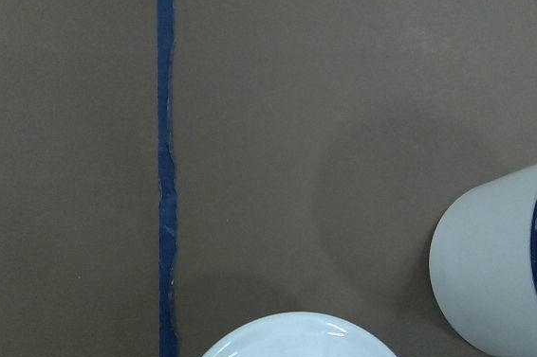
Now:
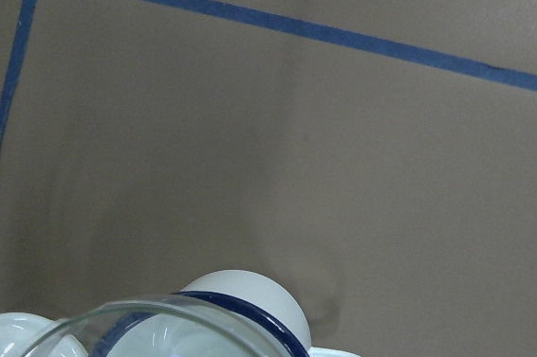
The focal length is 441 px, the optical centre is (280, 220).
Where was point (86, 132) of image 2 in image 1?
[277, 77]
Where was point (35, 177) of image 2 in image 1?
[229, 142]
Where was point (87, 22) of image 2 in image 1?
out of view
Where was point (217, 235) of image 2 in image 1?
[453, 152]
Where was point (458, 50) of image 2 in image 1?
out of view
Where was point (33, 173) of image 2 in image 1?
[225, 139]
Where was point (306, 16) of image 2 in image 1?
out of view
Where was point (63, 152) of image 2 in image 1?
[255, 106]
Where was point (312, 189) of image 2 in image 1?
[529, 81]
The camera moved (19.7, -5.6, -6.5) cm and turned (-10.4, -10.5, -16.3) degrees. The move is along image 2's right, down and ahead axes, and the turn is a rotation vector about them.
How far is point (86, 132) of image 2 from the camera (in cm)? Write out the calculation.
Same point in image 1: (277, 77)
Lens distortion: small
With the camera's turn undone = (277, 77) rotated by (10.4, 10.5, 16.3) degrees = (418, -4)
Disparity in x = 418 − 86 = 332 px
Pixels from centre = 418 − 280 = 138 px
Depth = (focal length × move right − pixels from centre × move ahead) / disparity = (441 × 19.7 − 138 × (-6.5)) / 332 = (8687.7 − (-897)) / 332 = 9584.7 / 332 = 28.9 cm
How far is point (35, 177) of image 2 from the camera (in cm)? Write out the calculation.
Same point in image 1: (229, 142)
Lens distortion: small
With the camera's turn undone = (229, 142) rotated by (10.4, 10.5, 16.3) degrees = (346, 56)
Disparity in x = 346 − 35 = 311 px
Pixels from centre = 346 − 280 = 66 px
Depth = (focal length × move right − pixels from centre × move ahead) / disparity = (441 × 19.7 − 66 × (-6.5)) / 311 = (8687.7 − (-429)) / 311 = 9116.7 / 311 = 29.3 cm
